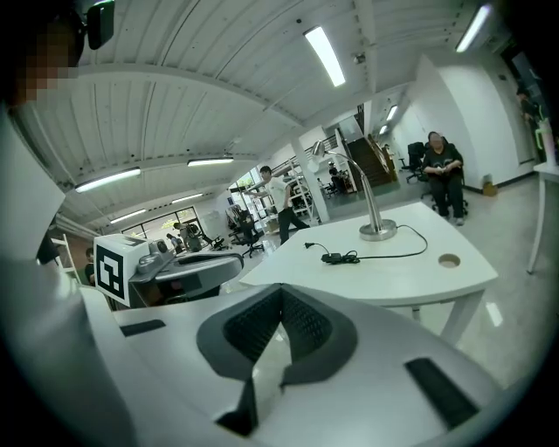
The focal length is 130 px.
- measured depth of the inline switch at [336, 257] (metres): 0.40
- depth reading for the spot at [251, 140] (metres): 3.22
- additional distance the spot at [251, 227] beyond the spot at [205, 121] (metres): 1.38
